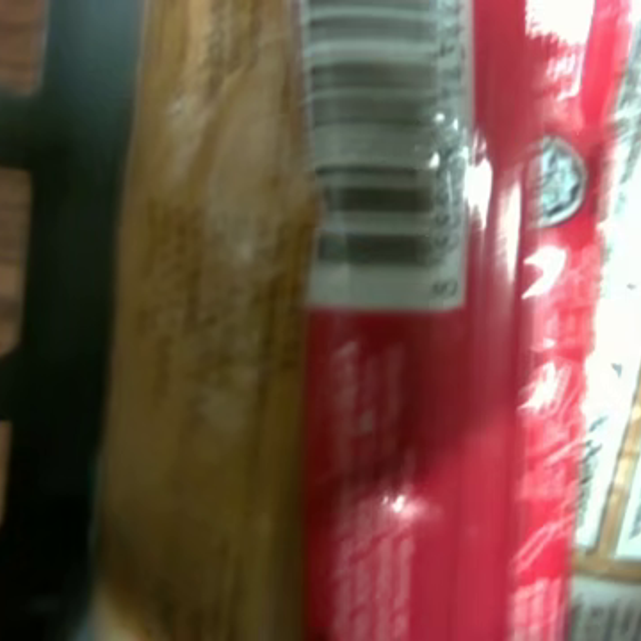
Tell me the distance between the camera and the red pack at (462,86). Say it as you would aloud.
two inches
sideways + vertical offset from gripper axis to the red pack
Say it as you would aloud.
right: zero inches, then up: three inches
